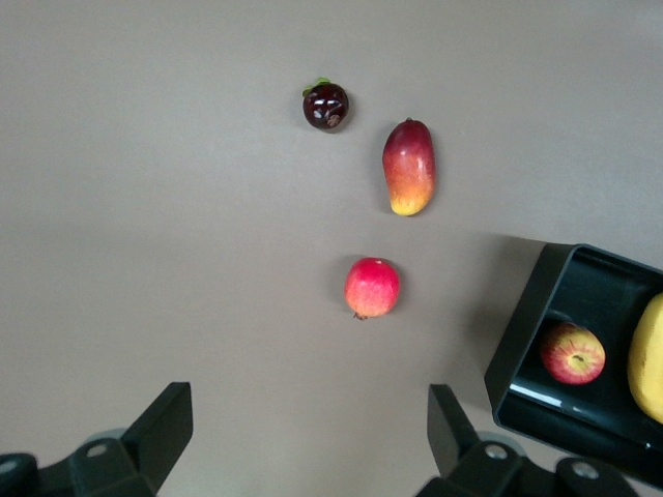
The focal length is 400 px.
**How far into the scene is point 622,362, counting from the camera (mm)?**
560 mm

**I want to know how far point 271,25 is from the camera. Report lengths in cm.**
56.0 cm

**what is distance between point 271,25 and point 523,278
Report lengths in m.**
0.501 m

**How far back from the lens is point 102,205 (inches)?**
25.0 in

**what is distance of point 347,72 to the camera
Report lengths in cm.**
55.4 cm

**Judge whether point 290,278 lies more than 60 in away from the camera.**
No

